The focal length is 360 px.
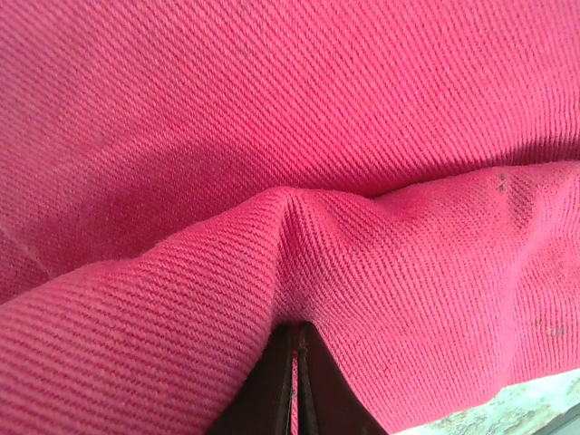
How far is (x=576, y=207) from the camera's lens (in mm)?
109

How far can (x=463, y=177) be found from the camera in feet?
0.347

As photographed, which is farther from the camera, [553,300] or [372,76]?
[553,300]

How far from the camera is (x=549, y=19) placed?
9.6 cm

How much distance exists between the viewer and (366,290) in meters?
0.088

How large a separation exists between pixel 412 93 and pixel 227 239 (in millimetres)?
63

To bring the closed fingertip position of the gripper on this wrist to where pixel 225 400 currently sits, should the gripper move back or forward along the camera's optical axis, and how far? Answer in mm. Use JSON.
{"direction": "back", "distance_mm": 30}

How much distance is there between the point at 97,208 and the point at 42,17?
41 mm

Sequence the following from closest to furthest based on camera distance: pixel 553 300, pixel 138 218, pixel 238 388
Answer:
1. pixel 238 388
2. pixel 138 218
3. pixel 553 300

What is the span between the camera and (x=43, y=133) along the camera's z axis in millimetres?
78

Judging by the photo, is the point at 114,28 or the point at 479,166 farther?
the point at 479,166

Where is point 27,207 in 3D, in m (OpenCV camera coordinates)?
(-0.061, -0.003, 0.083)

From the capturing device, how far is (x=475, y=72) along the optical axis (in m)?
0.097

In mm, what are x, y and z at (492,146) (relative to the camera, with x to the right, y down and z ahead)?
(62, -23, 107)

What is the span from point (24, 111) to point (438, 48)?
0.328ft

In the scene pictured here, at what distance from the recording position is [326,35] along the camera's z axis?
8.5 centimetres

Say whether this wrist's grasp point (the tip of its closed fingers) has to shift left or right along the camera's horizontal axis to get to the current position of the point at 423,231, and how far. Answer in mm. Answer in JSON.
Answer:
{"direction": "right", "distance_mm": 33}

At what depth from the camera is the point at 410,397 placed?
0.103 m

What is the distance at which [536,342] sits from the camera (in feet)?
0.383

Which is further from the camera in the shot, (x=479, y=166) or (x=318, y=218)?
(x=479, y=166)

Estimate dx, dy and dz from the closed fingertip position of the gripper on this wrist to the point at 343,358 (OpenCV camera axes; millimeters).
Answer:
(13, 4, 0)

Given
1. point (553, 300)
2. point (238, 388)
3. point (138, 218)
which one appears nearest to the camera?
point (238, 388)

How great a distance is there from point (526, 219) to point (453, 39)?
56 millimetres

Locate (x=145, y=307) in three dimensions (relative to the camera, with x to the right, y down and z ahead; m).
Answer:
(-0.027, 0.016, 0.065)

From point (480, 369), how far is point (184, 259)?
0.095 metres

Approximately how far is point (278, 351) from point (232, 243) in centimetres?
2.5

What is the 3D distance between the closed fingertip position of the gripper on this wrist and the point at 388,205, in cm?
4.6
